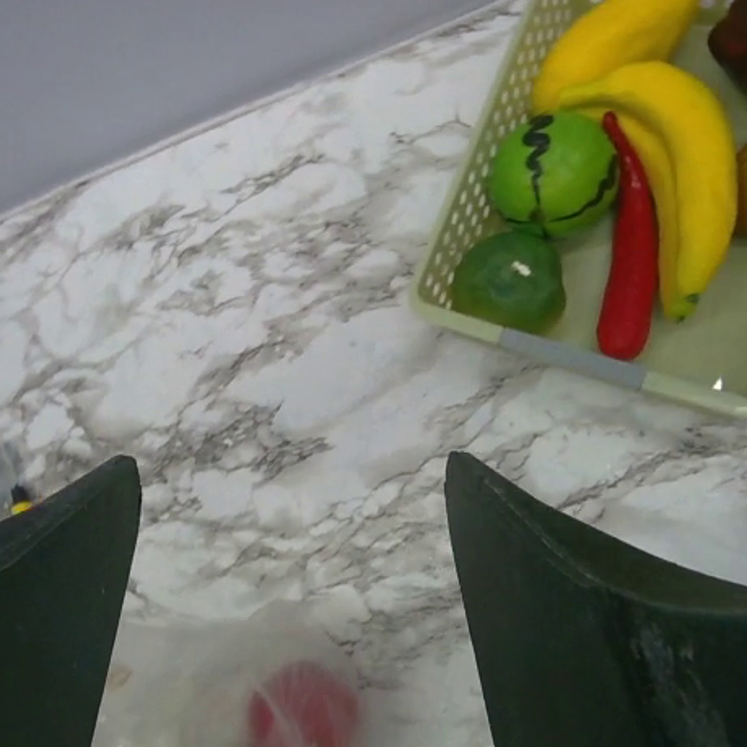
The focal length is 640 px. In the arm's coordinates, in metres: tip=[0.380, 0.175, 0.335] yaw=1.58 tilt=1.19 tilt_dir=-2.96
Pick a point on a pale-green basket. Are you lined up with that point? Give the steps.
Pale-green basket: pixel (604, 363)
Spot straight below the gripper: (504, 533)
Gap right in the image ≈ 0.074 m
Gap up in the image ≈ 0.083 m
Image right, in the arm's axes = (cos(yaw), sin(yaw)) = (cos(1.58), sin(1.58)) = (-0.009, 1.000)
Image up, in the arm's axes = (-sin(yaw), cos(yaw)) = (-1.000, -0.009)
Move = gap right * image right + gap up * image up = 0.074 * (-0.009, 1.000) + 0.083 * (-1.000, -0.009) = (-0.084, 0.073) m
Target = tip + move = (0.380, 0.175) + (-0.084, 0.073) = (0.296, 0.248) m
Distance to move = sqrt((-0.084)^2 + 0.073^2) = 0.111 m
Lined up (within 0.02 m)? 0.111 >= 0.02, so no
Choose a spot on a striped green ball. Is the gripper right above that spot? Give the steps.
Striped green ball: pixel (559, 170)
Spot straight below the gripper: (504, 533)
Gap right in the image ≈ 0.065 m
Gap up in the image ≈ 0.208 m
Image right, in the arm's axes = (cos(yaw), sin(yaw)) = (cos(1.58), sin(1.58)) = (-0.009, 1.000)
Image up, in the arm's axes = (-sin(yaw), cos(yaw)) = (-1.000, -0.009)
Move = gap right * image right + gap up * image up = 0.065 * (-0.009, 1.000) + 0.208 * (-1.000, -0.009) = (-0.209, 0.063) m
Target = tip + move = (0.380, 0.175) + (-0.209, 0.063) = (0.171, 0.238) m
Distance to move = sqrt((-0.209)^2 + 0.063^2) = 0.218 m
Lined up (within 0.02 m)? 0.218 >= 0.02, so no
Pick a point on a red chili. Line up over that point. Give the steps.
Red chili: pixel (629, 251)
Spot straight below the gripper: (504, 533)
Gap right in the image ≈ 0.100 m
Gap up in the image ≈ 0.171 m
Image right, in the arm's axes = (cos(yaw), sin(yaw)) = (cos(1.58), sin(1.58)) = (-0.009, 1.000)
Image up, in the arm's axes = (-sin(yaw), cos(yaw)) = (-1.000, -0.009)
Move = gap right * image right + gap up * image up = 0.100 * (-0.009, 1.000) + 0.171 * (-1.000, -0.009) = (-0.172, 0.098) m
Target = tip + move = (0.380, 0.175) + (-0.172, 0.098) = (0.208, 0.273) m
Distance to move = sqrt((-0.172)^2 + 0.098^2) = 0.198 m
Lined up before moving (within 0.02 m)? 0.198 >= 0.02, so no
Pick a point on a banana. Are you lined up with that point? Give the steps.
Banana: pixel (692, 140)
Spot straight below the gripper: (504, 533)
Gap right in the image ≈ 0.139 m
Gap up in the image ≈ 0.214 m
Image right, in the arm's axes = (cos(yaw), sin(yaw)) = (cos(1.58), sin(1.58)) = (-0.009, 1.000)
Image up, in the arm's axes = (-sin(yaw), cos(yaw)) = (-1.000, -0.009)
Move = gap right * image right + gap up * image up = 0.139 * (-0.009, 1.000) + 0.214 * (-1.000, -0.009) = (-0.215, 0.137) m
Target = tip + move = (0.380, 0.175) + (-0.215, 0.137) = (0.165, 0.312) m
Distance to move = sqrt((-0.215)^2 + 0.137^2) = 0.255 m
Lined up (within 0.02 m)? 0.255 >= 0.02, so no
